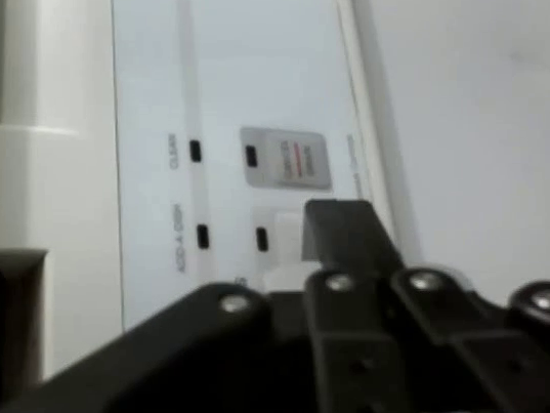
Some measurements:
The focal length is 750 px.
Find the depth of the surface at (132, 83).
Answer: 181 mm
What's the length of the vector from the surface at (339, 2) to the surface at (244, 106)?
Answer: 55 mm
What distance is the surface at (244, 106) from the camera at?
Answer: 194 mm
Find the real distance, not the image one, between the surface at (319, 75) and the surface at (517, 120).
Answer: 102 mm
